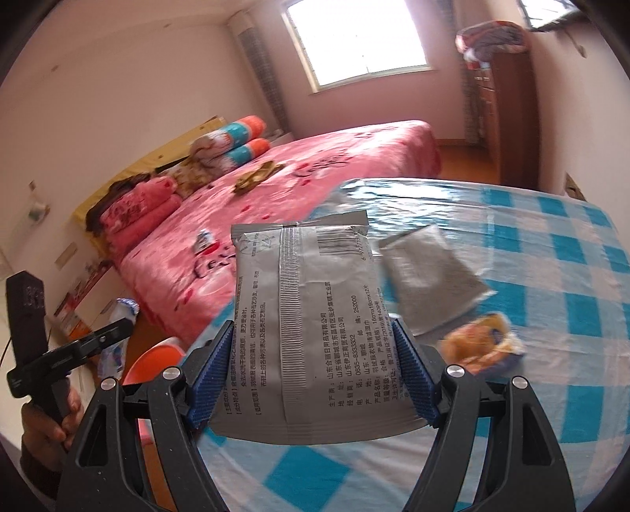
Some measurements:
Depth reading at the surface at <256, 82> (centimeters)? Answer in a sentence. The camera is separated from the surface at <256, 82> by 254.4 centimetres.
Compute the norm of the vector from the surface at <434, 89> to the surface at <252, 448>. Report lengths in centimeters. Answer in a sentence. A straight line from the surface at <434, 89> to the surface at <252, 448> would be 282.1 centimetres long.
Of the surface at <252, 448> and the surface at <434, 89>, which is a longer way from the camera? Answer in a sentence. Of the surface at <252, 448> and the surface at <434, 89>, the one farther from the camera is the surface at <434, 89>.
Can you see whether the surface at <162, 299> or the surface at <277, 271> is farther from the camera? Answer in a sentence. Between the surface at <162, 299> and the surface at <277, 271>, the object deeper in the scene is the surface at <162, 299>.
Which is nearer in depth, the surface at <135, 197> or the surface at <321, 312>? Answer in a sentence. In the depth comparison of the surface at <135, 197> and the surface at <321, 312>, the closer one is the surface at <321, 312>.
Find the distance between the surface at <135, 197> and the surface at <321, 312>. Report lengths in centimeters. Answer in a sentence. Taking depth into account, the surface at <135, 197> and the surface at <321, 312> are 181.5 centimetres apart.
